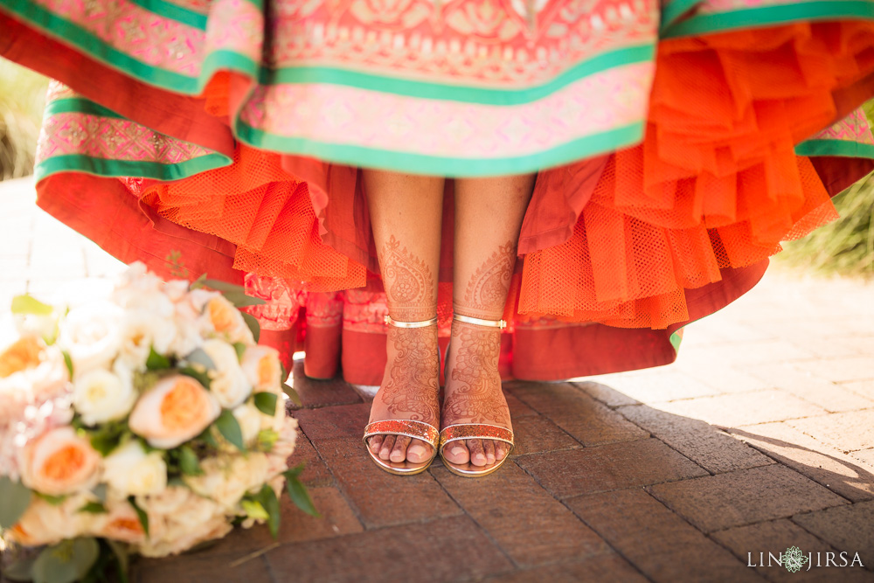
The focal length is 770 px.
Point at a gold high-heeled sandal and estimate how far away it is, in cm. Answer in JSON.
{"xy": [475, 427], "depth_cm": 90.6}
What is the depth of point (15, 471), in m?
0.62
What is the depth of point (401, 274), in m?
0.93
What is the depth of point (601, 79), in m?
0.67
